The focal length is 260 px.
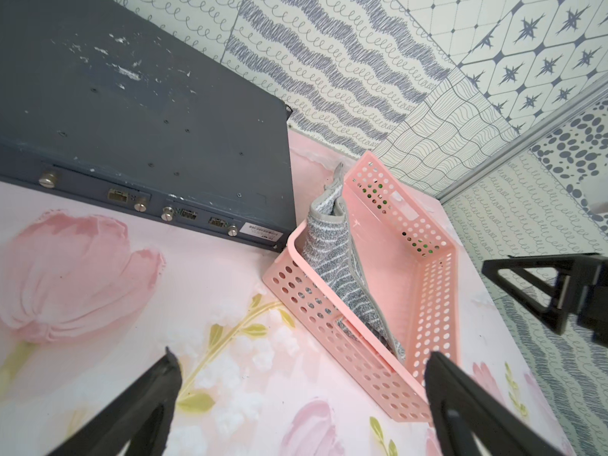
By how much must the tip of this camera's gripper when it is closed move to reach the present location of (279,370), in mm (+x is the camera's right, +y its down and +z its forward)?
(-26, 91, 174)

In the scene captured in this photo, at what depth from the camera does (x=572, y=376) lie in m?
0.599

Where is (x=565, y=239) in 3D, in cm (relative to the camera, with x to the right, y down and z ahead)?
(64.4, 2.6, 63.0)

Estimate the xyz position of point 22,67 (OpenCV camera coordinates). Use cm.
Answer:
(-26.2, -14.0, 23.4)

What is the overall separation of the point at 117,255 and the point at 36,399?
0.108m

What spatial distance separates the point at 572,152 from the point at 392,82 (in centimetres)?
51.5

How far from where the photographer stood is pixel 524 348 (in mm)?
678

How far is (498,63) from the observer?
0.526 meters

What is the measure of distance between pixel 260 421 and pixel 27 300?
20.8cm

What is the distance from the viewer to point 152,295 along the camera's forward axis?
240 mm

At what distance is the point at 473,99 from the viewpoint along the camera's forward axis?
58.5cm

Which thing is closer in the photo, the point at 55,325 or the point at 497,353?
the point at 55,325

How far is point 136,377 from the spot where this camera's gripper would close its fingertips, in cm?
18.4

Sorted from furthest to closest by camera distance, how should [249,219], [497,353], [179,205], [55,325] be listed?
[497,353]
[249,219]
[179,205]
[55,325]

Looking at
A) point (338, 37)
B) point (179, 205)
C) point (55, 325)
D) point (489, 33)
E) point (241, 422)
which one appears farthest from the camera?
point (489, 33)

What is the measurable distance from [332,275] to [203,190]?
0.173 m

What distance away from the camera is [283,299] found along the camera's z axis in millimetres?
304

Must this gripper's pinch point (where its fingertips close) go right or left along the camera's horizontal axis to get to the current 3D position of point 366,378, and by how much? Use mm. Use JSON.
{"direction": "right", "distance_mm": 73}

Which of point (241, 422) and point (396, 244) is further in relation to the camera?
point (396, 244)

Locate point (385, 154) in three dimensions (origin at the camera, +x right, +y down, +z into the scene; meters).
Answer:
(0.214, -0.180, 0.669)

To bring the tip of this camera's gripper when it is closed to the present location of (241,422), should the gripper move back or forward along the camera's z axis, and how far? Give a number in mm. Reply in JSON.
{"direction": "forward", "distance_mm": 133}

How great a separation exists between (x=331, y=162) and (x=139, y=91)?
360mm

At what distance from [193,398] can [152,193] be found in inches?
7.02

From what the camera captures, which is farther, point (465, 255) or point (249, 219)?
point (465, 255)

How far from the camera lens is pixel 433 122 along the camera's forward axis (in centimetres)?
61.6

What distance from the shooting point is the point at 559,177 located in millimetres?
652

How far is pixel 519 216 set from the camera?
0.712 m
